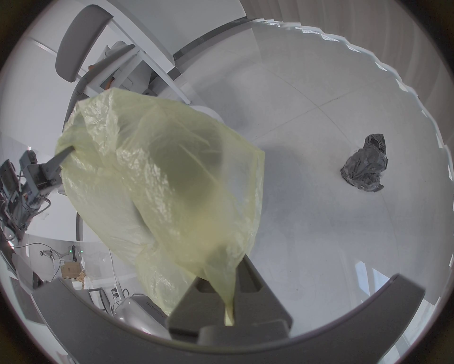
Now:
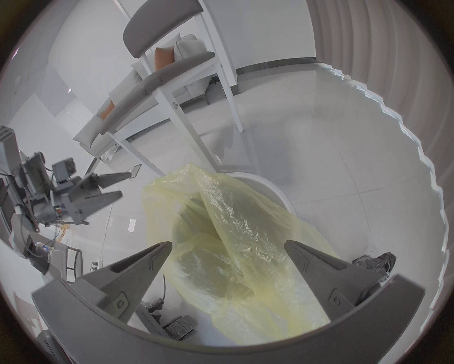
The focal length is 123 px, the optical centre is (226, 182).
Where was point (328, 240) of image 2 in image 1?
[303, 159]
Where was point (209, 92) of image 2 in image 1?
[155, 87]
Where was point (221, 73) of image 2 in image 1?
[148, 60]
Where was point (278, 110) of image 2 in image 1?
[219, 71]
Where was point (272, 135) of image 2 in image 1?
[217, 93]
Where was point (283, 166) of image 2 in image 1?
[234, 113]
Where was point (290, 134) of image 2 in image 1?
[234, 85]
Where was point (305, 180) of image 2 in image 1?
[259, 115]
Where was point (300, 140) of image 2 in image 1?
[245, 86]
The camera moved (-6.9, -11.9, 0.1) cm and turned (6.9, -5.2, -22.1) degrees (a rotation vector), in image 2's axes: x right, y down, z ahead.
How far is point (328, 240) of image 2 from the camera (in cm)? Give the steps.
Match in image 1: (303, 159)
Lens distortion: too large to triangulate
Depth: about 29.2 cm
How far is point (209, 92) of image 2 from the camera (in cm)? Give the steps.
Match in image 1: (155, 87)
Lens distortion: too large to triangulate
Depth: about 128.8 cm
